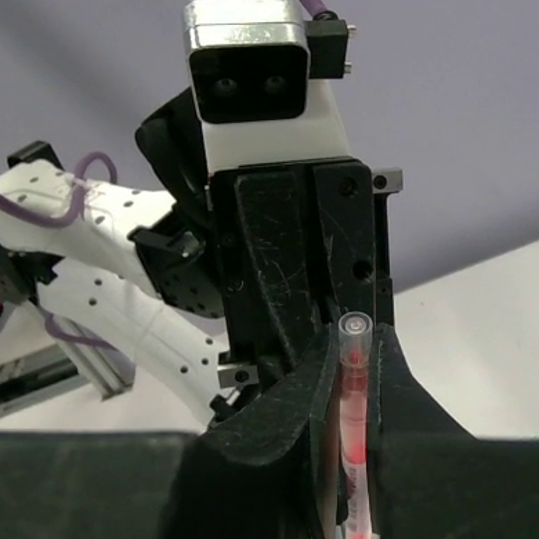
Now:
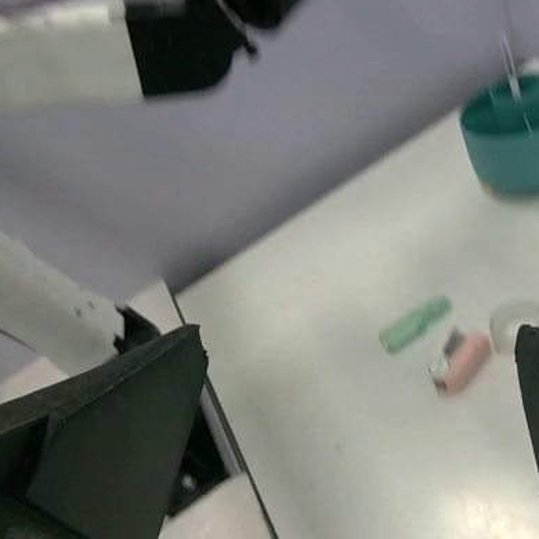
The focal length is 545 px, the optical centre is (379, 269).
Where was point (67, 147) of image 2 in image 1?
hidden
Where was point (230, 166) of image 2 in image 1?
[394, 214]
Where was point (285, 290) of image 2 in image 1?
[423, 359]
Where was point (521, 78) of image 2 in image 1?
out of view
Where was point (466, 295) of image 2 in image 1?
out of view
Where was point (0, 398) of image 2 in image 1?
[136, 384]
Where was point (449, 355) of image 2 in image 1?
out of view
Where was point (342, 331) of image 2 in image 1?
[477, 426]
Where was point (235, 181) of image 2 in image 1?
[395, 230]
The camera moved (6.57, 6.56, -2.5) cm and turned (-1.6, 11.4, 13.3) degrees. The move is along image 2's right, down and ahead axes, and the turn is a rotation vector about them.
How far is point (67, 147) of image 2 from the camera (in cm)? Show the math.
Match in image 1: hidden, so can't triangulate
Depth ≈ 67.8 cm
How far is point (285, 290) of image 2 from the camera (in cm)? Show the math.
Match in image 1: (423, 359)
Lens distortion: small
With the camera's turn undone = (423, 359) rotated by (1.6, -11.4, -13.3) degrees = (333, 344)
Disparity in y = 344 − 290 = 54 px
Pixels from centre = 344 − 269 = 75 px
Depth = (focal length × move down − pixels from centre × move ahead) / disparity = (545 × 6.56 − 75 × (-2.5)) / 54 = (3575.2 − (-187.5)) / 54 = 3762.7 / 54 = 69.7 cm
